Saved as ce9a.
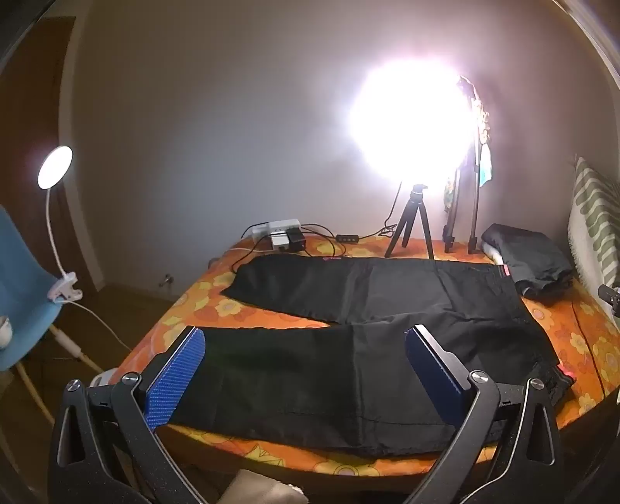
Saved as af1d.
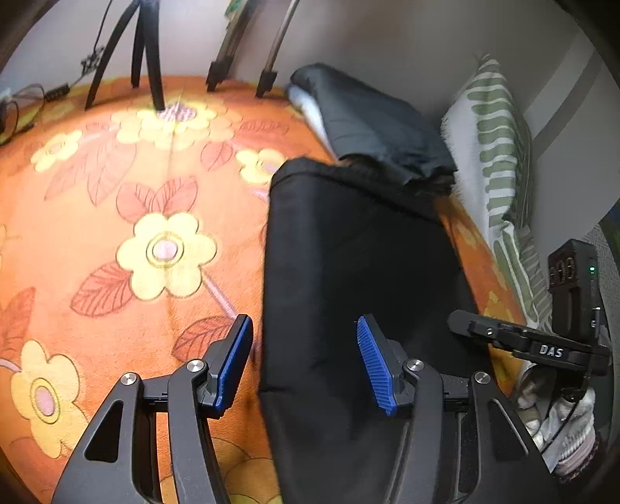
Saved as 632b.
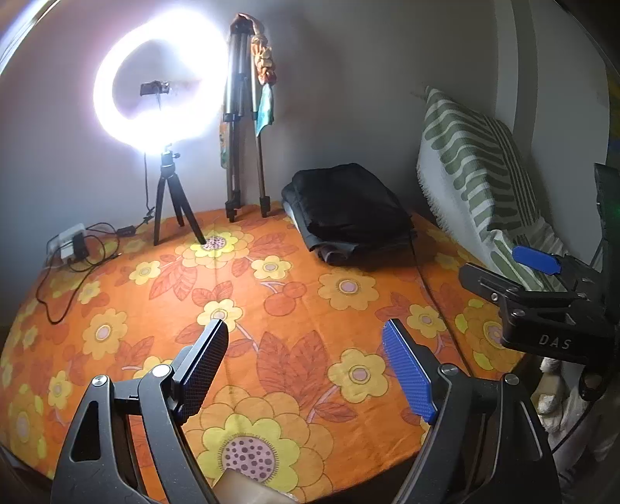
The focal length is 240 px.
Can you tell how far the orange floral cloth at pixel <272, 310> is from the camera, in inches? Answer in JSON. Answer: {"answer_in": 13.5}
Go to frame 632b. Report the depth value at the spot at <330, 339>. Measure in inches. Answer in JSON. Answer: {"answer_in": 11.9}
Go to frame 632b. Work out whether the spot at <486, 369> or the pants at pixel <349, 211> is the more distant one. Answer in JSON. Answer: {"answer": "pants at pixel <349, 211>"}
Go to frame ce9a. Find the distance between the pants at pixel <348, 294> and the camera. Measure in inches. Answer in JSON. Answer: {"answer_in": 18.2}
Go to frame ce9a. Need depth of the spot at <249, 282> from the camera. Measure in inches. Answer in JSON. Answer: {"answer_in": 20.7}
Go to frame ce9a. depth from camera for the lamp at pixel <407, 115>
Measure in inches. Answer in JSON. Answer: {"answer_in": 20.3}
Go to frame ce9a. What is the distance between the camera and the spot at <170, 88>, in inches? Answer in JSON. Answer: {"answer_in": 23.8}
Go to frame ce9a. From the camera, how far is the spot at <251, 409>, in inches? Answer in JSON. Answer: {"answer_in": 9.7}
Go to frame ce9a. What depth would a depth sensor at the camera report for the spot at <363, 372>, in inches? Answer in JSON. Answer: {"answer_in": 10.7}
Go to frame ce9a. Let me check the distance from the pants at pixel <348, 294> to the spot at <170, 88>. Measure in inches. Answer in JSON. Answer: {"answer_in": 36.0}
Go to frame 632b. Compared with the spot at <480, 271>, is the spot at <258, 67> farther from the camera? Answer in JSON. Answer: {"answer": true}
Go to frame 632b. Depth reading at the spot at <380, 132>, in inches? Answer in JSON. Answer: {"answer_in": 25.3}
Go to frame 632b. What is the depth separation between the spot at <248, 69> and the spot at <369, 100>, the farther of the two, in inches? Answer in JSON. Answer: {"answer_in": 7.2}
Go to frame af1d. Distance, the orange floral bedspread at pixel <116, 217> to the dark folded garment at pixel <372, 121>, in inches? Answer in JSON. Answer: {"answer_in": 12.4}
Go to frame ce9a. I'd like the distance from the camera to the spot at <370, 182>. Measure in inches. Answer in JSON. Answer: {"answer_in": 25.8}
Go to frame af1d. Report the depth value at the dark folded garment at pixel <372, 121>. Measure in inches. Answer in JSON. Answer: {"answer_in": 10.9}
